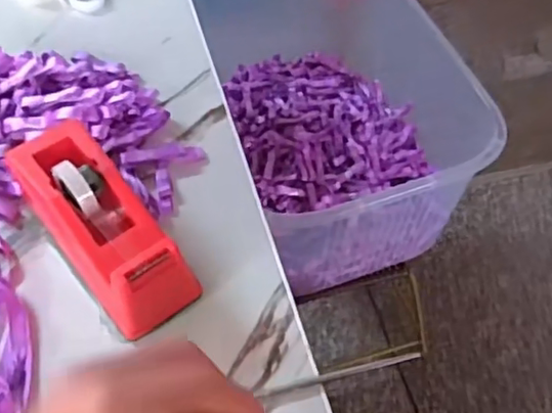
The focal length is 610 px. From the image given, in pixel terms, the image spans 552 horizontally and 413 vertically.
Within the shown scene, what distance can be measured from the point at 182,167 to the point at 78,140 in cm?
9.6

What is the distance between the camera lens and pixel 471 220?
1.437 metres

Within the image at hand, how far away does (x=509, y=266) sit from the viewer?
136.6cm

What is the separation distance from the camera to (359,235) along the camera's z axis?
0.795 metres

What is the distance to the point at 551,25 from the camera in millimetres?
2001

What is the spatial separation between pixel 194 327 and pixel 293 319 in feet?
0.229

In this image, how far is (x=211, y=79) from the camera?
58.5 centimetres

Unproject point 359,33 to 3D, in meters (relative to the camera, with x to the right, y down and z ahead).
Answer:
(0.148, -0.306, 1.078)

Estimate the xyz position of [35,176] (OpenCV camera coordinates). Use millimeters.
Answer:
(-166, -21, 427)

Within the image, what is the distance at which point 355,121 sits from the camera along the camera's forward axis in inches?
36.90

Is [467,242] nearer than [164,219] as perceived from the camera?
No

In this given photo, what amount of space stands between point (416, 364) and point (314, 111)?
55.5cm

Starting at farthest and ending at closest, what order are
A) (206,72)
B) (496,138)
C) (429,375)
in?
(429,375), (496,138), (206,72)

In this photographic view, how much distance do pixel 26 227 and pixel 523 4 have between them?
193.4 centimetres

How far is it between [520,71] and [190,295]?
164.4 centimetres

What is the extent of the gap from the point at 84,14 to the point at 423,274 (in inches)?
38.05

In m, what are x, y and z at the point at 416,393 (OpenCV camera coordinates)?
(0.267, 0.356, 1.162)

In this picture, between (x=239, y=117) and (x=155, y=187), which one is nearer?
(x=155, y=187)

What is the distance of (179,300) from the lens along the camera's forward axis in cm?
42.3

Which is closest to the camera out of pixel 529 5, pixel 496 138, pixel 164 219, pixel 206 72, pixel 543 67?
pixel 164 219

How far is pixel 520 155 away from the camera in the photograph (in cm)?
179.8

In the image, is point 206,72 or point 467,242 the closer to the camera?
point 206,72

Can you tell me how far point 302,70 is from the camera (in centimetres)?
105.2
